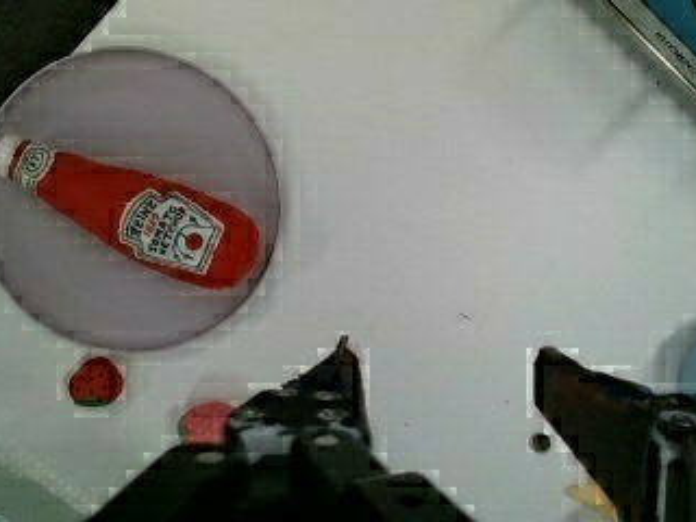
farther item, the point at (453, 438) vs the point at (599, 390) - the point at (453, 438)
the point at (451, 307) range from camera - 59 cm
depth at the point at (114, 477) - 57 cm
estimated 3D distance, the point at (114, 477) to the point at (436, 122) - 41 cm
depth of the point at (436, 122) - 59 cm
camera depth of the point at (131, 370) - 57 cm
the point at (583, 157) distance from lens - 60 cm
